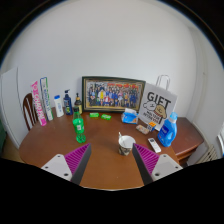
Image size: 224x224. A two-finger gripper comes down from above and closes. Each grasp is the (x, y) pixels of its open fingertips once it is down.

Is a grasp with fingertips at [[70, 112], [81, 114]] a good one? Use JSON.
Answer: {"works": true}

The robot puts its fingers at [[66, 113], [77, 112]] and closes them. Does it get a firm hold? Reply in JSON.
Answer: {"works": false, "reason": "finger_hits_object"}

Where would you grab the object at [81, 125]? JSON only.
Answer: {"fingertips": [[70, 113], [82, 112]]}

